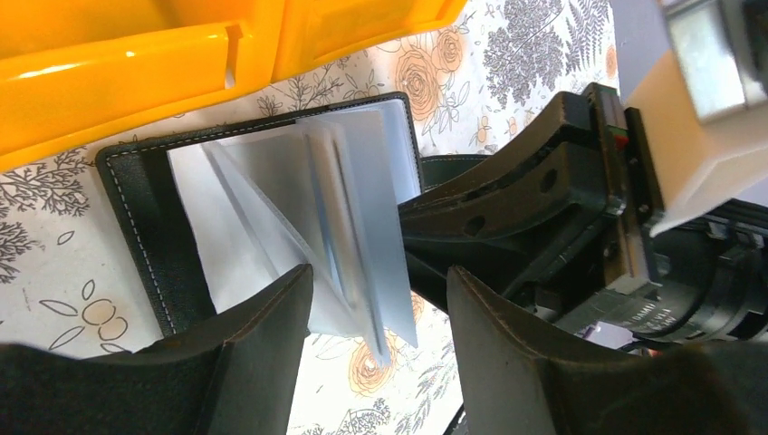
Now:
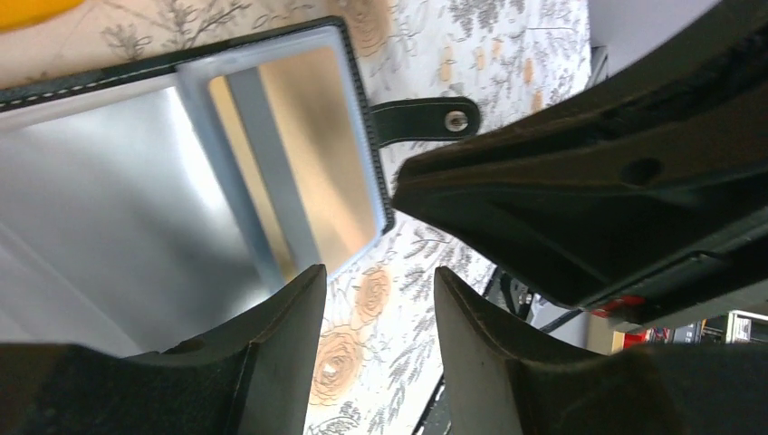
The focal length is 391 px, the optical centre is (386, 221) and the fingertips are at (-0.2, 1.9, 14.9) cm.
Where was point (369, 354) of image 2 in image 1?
[403, 361]
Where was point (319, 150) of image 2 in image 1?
[383, 189]
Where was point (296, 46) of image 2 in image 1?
[371, 111]
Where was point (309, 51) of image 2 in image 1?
[380, 115]
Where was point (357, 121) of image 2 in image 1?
[411, 168]
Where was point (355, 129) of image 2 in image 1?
[409, 174]
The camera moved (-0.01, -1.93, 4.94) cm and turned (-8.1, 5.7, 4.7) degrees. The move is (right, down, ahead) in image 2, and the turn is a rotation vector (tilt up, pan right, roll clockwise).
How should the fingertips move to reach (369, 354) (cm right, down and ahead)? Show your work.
Same point in image 1: (403, 361)
Lens distortion: small
Corrected for the turn = (403, 361) rotated by (8.1, -5.7, -4.7) degrees = (373, 301)
Parallax in y = 301 - 354 = -53 px
Pixels from centre = 301 - 221 = 80 px
Depth = (focal length · move down - pixels from centre · move ahead) / parallax = (391 · (-1.93) - 80 · 4.94) / (-53) = (-754.63 - 395.2) / (-53) = -1149.83 / (-53) = 21.7 cm
Right of the camera = (x - centre x) · depth / focal length = (369 - 386) · 21.7 / 391 = -0.9 cm
Down from the camera = (y - centre y) · depth / focal length = (354 - 221) · 21.7 / 391 = 7.4 cm
Offset = (right, down, depth) - fingertips = (-0.9, 7.4, 21.7) - (-0.2, 1.9, 14.9) = (-0.7, 5.5, 6.8) cm
Between the fingers? no
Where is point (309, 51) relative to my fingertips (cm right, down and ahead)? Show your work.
Same point in image 1: (380, 115)
Lens distortion: small
Corrected for the turn = (380, 115) rotated by (8.1, -5.7, -4.7) degrees = (328, 54)
Parallax in x = 328 - 309 = 19 px
Pixels from centre = 328 - 386 = -58 px
Depth = (focal length · move right - pixels from centre · move ahead) / parallax = (391 · (-0.01) - (-58) · 4.94) / 19 = (-3.91 - (-286.52)) / 19 = 282.61 / 19 = 14.9 cm
Right of the camera = (x - centre x) · depth / focal length = (309 - 386) · 14.9 / 391 = -2.9 cm
Down from the camera = (y - centre y) · depth / focal length = (51 - 221) · 14.9 / 391 = -6.5 cm
Offset = (right, down, depth) - fingertips = (-2.9, -6.5, 14.9) - (-0.2, 1.9, 14.9) = (-2.7, -8.4, 0.0) cm
Between the fingers? no
